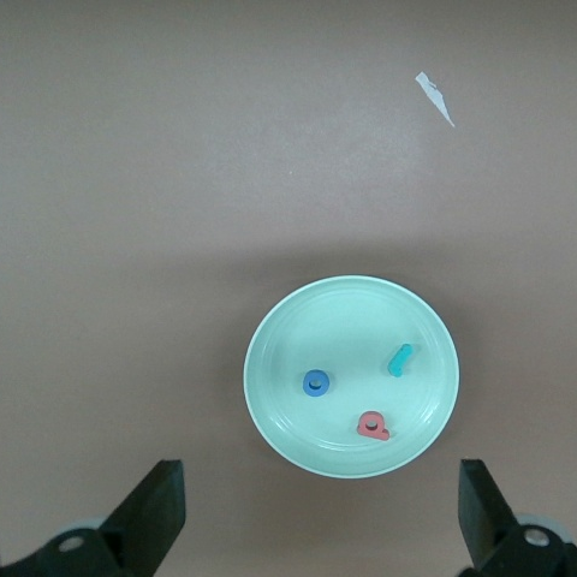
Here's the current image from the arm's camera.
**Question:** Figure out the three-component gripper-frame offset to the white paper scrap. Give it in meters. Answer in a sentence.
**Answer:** In the end effector's own frame, reaching the white paper scrap takes a move of 0.076 metres to the right, 0.224 metres up and 0.266 metres forward.

